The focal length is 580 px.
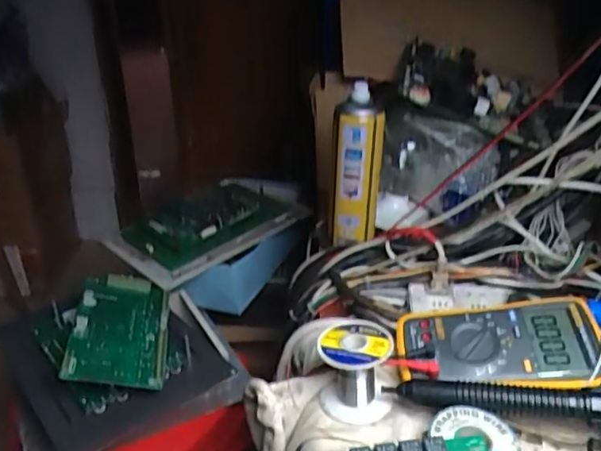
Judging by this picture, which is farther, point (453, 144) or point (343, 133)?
point (453, 144)

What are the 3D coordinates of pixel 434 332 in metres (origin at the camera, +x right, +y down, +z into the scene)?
(0.126, 0.101, 0.547)

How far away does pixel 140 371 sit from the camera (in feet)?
2.266

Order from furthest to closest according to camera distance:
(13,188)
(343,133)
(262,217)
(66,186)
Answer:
(66,186) → (13,188) → (262,217) → (343,133)

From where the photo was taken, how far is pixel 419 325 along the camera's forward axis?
0.554 m

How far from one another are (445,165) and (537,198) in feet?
0.536

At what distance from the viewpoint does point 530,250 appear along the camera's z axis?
682 millimetres

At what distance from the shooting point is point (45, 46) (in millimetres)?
1560

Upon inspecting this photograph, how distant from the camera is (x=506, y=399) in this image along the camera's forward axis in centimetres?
47.5

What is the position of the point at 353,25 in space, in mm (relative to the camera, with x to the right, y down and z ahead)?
(101, -380, 1098)

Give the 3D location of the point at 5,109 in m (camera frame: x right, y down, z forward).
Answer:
(-0.720, -0.284, 1.401)

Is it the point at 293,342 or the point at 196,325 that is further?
the point at 196,325

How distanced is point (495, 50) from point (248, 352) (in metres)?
0.794

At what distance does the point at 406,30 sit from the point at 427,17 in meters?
0.048

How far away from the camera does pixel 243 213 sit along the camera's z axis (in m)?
0.974

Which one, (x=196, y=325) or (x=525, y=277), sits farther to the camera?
(x=196, y=325)

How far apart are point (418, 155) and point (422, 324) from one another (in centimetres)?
33.6

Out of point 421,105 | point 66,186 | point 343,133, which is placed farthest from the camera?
point 66,186

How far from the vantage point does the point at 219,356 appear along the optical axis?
76.6 cm

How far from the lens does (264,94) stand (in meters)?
1.410

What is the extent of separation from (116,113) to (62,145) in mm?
291

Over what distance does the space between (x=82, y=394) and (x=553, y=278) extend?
21.72 inches

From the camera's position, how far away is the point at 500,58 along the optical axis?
1240 mm
